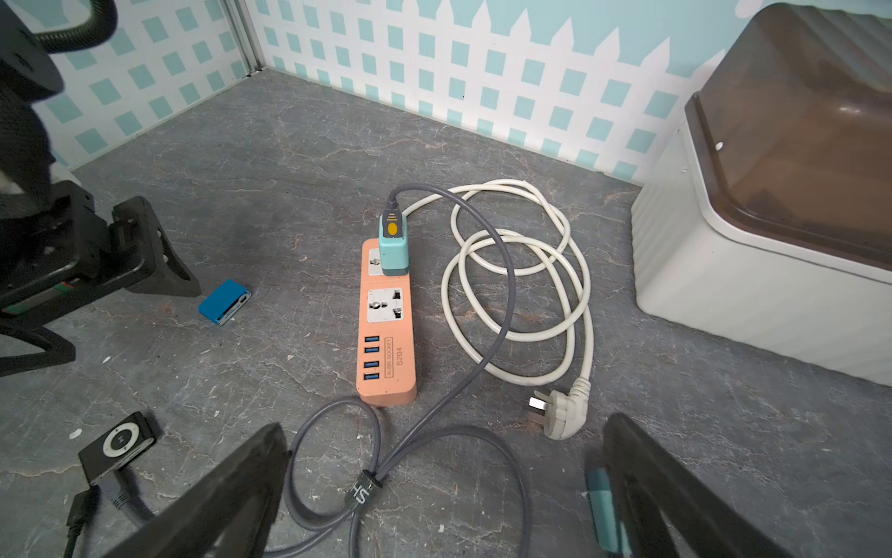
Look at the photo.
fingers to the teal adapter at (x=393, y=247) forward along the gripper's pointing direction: 199 mm
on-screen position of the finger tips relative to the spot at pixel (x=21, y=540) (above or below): above
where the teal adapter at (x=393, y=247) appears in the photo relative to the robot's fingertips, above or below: above
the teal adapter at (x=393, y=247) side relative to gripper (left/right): left
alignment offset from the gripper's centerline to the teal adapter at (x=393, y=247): left: 43 mm, down: 21 mm
